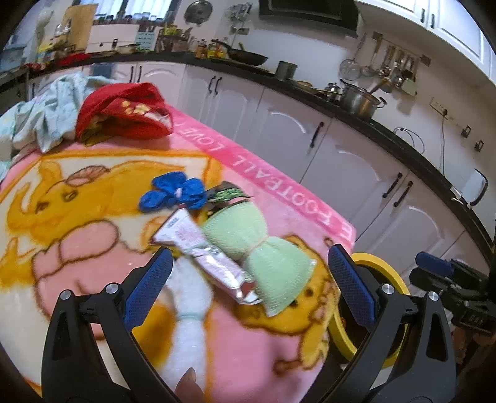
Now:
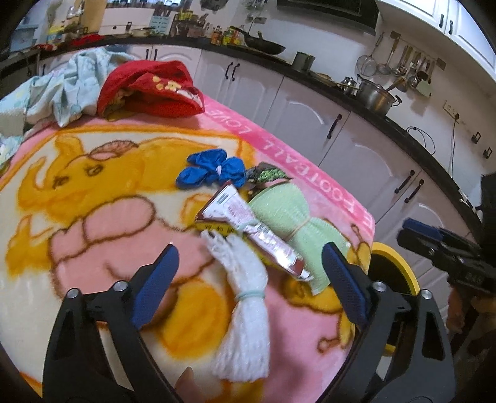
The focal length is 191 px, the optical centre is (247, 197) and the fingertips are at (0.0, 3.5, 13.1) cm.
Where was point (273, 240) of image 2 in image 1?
[220, 262]
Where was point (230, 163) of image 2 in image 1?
[188, 185]
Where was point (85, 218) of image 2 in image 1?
[60, 240]
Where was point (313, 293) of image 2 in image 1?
[269, 315]
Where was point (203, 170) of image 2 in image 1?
[163, 193]
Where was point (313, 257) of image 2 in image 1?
[267, 278]
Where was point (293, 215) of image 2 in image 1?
[246, 236]
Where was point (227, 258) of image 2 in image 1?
[172, 280]
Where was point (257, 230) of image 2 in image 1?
[204, 253]
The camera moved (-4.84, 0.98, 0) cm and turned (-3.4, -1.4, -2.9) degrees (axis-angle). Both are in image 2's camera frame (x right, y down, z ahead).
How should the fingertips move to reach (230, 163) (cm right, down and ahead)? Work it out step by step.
Same point in image 1: (188, 185)
Lens distortion: small
Corrected for the turn = (188, 185) rotated by (3.4, 1.4, 2.9) degrees = (194, 171)
Shift in x = 194 - 230 = -36 px
Pixels from centre = 194 - 247 = -53 px
Depth = (focal length * move right - pixels from centre * move ahead) / shift = (191 * (-4.84) - (-53) * 0) / (-36) = (-924.44 - 0) / (-36) = -924.44 / (-36) = 25.7 cm
Right of the camera = (x - centre x) * depth / focal length = (230 - 247) * 25.7 / 191 = -2.3 cm
Down from the camera = (y - centre y) * depth / focal length = (163 - 197) * 25.7 / 191 = -4.6 cm
From the fingertips = (right, down, depth) - fingertips = (-2.3, -4.6, 25.7) - (0.0, 3.5, 13.1) = (-2.3, -8.1, 12.6) cm
Would the fingertips close on that exact spot? no
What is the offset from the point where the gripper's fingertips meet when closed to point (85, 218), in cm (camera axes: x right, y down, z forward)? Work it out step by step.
Same point in image 1: (60, 240)
Lens distortion: too large to triangulate
Estimated depth: about 14.6 cm
Right of the camera: about -17.2 cm
Down from the camera: about 2.2 cm
From the fingertips = (right, down, depth) - fingertips = (-17.2, 2.2, 14.6) - (0.0, 3.5, 13.1) = (-17.2, -1.3, 1.5) cm
Would the fingertips close on that exact spot? no
